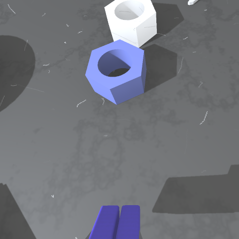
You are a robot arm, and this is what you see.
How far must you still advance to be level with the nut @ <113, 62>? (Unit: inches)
Still 2.6in.
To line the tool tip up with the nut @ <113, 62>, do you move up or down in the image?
It has to go up to point at the nut @ <113, 62>.
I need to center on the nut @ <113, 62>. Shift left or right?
Left for the nut @ <113, 62>.
